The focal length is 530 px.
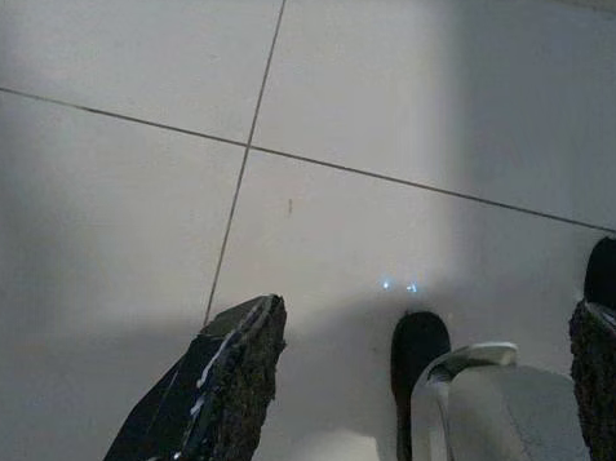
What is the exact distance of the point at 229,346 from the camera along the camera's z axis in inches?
3.61

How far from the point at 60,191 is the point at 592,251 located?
64.9 centimetres

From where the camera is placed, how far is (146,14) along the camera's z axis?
2.176 feet

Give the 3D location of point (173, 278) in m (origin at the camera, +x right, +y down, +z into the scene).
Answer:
(-0.159, 0.057, 0.638)

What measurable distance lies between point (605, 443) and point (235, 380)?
0.066 meters

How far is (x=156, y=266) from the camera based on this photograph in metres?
0.640

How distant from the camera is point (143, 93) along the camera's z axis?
655mm

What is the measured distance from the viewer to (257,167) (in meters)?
0.641

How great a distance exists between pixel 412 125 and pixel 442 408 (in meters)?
0.387

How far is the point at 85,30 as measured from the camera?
66.5cm

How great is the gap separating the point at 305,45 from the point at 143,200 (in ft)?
0.898

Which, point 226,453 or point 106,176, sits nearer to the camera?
point 226,453

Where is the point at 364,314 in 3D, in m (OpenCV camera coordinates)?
(0.068, 0.100, 0.620)

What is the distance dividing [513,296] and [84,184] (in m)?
0.534

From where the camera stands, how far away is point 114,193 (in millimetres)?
648

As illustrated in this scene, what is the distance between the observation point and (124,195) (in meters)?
0.648

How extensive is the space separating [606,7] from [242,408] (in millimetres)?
721

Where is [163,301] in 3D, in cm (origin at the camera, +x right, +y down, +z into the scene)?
(-17.1, 8.4, 63.6)

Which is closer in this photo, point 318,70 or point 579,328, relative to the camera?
point 579,328

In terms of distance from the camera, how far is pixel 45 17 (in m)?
0.668
